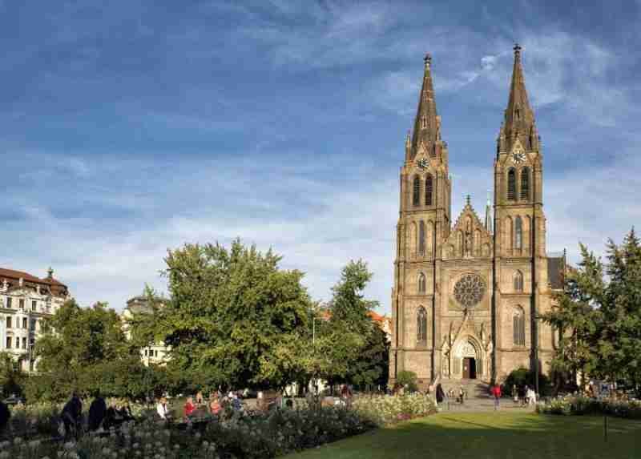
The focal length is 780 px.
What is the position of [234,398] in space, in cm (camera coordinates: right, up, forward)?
(-408, -800, 3700)

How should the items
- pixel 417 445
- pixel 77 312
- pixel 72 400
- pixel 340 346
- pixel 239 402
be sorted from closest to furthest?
pixel 72 400
pixel 417 445
pixel 239 402
pixel 77 312
pixel 340 346

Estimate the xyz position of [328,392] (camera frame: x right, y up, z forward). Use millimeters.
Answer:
(794, -15341, 73750)

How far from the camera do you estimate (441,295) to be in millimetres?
79812

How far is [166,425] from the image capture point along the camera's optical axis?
19656 millimetres

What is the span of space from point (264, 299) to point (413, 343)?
3625 cm

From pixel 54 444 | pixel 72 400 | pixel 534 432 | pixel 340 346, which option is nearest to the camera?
pixel 54 444

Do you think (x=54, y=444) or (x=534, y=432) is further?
(x=534, y=432)

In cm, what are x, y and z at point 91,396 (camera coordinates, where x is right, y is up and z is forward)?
(-1280, -937, 4375)

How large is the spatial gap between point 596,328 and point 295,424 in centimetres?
2686

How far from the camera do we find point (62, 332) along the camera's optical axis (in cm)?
5441

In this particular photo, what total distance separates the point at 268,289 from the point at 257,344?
10.9 ft

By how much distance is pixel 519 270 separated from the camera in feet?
253

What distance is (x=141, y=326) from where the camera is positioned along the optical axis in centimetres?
4944

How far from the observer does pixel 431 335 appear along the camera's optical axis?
79312 millimetres

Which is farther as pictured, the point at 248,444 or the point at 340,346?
the point at 340,346

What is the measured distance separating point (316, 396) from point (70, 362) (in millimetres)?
26897

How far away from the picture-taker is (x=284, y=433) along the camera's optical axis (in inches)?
889

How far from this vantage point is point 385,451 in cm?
2122

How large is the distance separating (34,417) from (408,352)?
192 feet

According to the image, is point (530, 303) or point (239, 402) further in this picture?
point (530, 303)

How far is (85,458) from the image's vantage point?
50.3 ft

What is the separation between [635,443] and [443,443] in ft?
20.1
